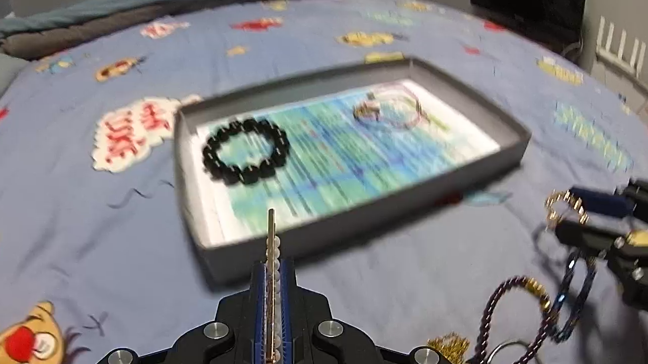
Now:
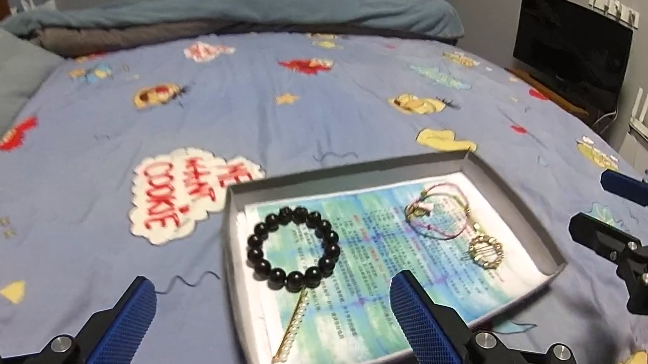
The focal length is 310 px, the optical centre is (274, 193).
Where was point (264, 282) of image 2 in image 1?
[218, 181]
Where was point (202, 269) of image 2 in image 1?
[157, 181]
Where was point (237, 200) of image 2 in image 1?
[188, 121]
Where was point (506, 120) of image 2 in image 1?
[459, 45]
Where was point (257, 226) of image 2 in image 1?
[209, 139]
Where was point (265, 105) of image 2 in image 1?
[217, 58]
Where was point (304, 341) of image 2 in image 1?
[256, 223]
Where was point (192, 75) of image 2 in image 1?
[149, 48]
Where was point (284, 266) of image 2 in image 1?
[237, 163]
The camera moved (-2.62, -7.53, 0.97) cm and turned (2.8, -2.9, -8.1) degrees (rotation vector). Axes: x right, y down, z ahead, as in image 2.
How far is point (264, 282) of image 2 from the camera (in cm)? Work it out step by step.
Same point in image 1: (218, 181)
Lens distortion: small
Without the rotation = (218, 181) rotated by (-2.8, 2.9, 8.1) degrees = (235, 190)
Shift in y = 190 - 282 = -92 px
Pixels from centre = 190 - 193 = -3 px
Depth = (focal length * move down - pixels from centre * move ahead) / shift = (310 * (-7.53) - (-3) * 0.97) / (-92) = (-2334.3 - (-2.91)) / (-92) = -2331.39 / (-92) = 25.3 cm
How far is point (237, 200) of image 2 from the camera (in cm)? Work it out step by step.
Same point in image 1: (188, 121)
Lens distortion: small
Without the rotation = (188, 121) rotated by (-2.8, 2.9, 8.1) degrees = (215, 127)
Shift in y = 127 - 200 = -73 px
Pixels from centre = 127 - 193 = -66 px
Depth = (focal length * move down - pixels from centre * move ahead) / shift = (310 * (-7.53) - (-66) * 0.97) / (-73) = (-2334.3 - (-64.02)) / (-73) = -2270.28 / (-73) = 31.1 cm
